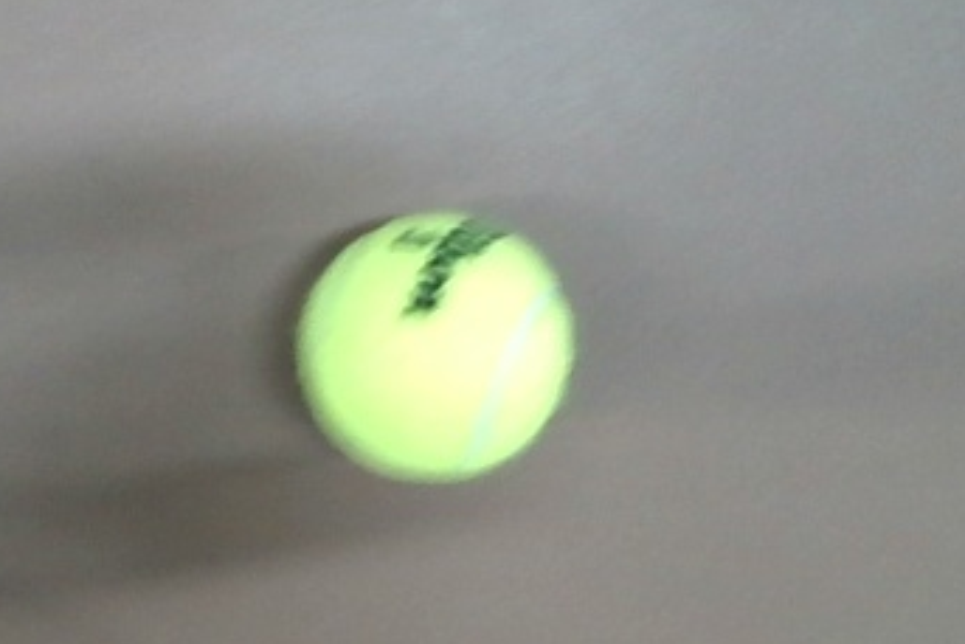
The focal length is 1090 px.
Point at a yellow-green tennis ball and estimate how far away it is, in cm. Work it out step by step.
Position in the image: (437, 341)
Endpoints: (296, 347), (572, 347)
Apparent size = 572 - 296 = 276 px
True size ≈ 6.8 cm
Depth = focal length × true size / apparent size = 1090 × 6.8 / 276 = 26.9 cm
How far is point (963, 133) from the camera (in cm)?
30.8
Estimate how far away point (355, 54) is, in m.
0.298
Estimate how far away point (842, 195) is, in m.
0.310
